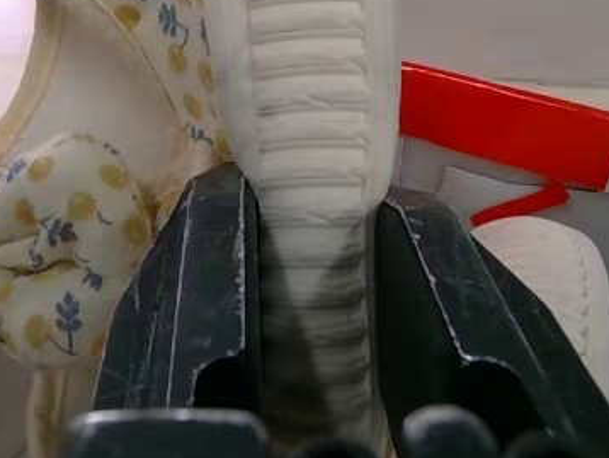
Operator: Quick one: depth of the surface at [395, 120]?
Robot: Looks like 3.4 in.
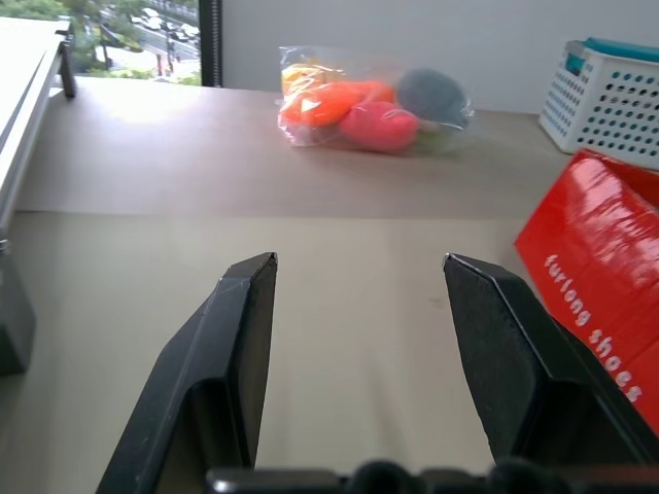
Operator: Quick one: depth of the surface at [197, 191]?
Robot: Looks like 12.2 in.
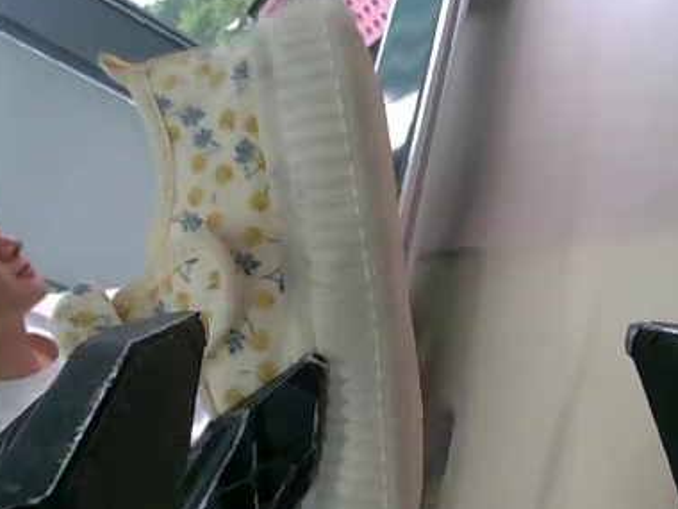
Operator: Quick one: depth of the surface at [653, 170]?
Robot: Looks like 13.4 in.
